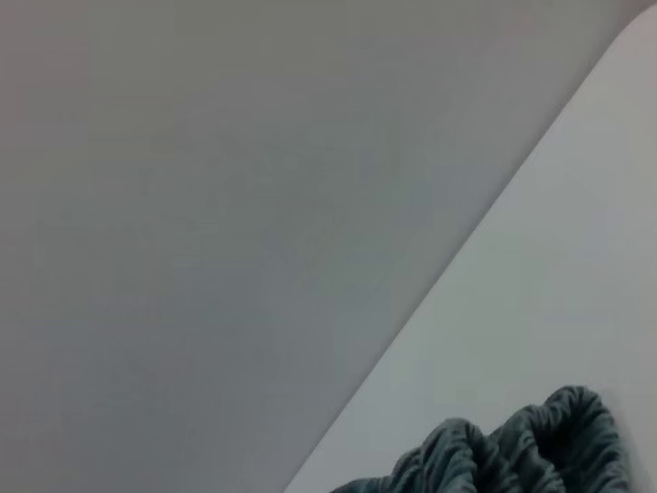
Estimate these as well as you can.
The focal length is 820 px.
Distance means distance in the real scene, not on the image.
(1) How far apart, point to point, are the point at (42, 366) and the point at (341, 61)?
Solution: 22.3cm
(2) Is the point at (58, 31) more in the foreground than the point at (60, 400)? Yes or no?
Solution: Yes
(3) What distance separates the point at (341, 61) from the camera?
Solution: 42.3cm
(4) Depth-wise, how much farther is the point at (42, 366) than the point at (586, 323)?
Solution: 10.4cm
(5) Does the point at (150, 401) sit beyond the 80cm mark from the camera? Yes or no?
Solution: No
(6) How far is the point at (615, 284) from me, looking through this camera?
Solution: 33.1cm
